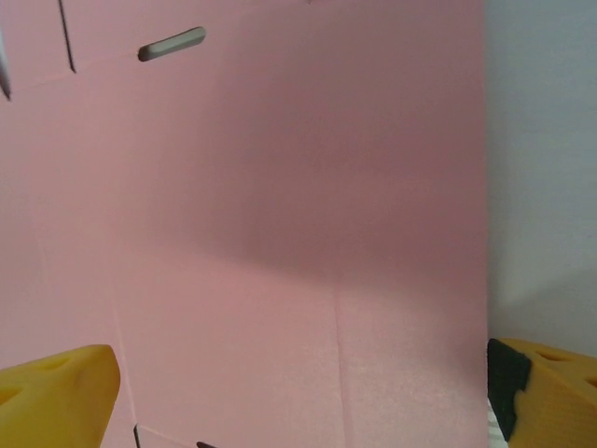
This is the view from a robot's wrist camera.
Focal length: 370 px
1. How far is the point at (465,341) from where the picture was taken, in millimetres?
93 mm
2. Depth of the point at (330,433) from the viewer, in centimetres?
11.5 cm
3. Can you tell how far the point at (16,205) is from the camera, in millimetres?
161 mm
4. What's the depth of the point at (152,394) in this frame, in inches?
5.8 in
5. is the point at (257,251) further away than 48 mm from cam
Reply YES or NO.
YES
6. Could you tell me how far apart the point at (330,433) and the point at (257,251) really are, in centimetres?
6.2 cm
